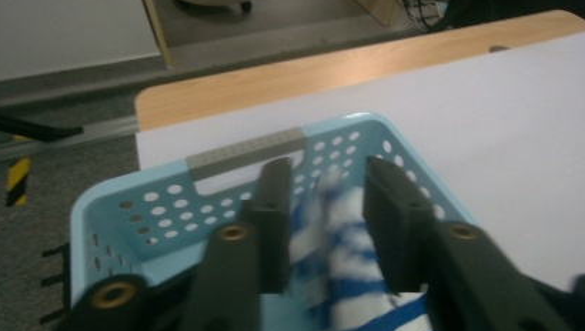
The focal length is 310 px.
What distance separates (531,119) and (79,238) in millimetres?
456

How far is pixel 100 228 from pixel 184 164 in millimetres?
60

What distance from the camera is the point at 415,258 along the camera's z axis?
76mm

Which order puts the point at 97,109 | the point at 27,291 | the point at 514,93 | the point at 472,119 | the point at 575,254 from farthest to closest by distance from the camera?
the point at 97,109
the point at 27,291
the point at 514,93
the point at 472,119
the point at 575,254

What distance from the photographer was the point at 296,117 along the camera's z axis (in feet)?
1.117

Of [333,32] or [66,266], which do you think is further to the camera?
[333,32]

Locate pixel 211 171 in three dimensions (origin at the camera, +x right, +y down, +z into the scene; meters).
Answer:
(-0.052, 0.004, 0.200)

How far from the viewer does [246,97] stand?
385 mm

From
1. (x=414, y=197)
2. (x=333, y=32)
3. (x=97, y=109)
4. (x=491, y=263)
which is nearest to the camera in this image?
(x=491, y=263)

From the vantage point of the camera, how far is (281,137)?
211mm

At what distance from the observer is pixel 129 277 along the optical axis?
6.1 centimetres

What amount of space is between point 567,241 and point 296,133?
0.856 ft

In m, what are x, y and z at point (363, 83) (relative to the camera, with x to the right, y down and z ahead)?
(0.088, -0.103, 0.385)

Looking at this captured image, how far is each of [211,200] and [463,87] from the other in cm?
34.9

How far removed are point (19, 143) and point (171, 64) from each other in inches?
24.37

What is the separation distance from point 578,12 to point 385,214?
1.418m

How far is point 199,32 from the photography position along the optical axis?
151.2cm

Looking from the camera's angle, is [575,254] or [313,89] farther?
[313,89]

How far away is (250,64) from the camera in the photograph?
4.528ft

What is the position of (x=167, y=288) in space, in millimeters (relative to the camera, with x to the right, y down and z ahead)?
(-26, 26, 64)

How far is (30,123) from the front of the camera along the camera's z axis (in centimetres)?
100.0

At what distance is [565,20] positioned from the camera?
22.36 inches
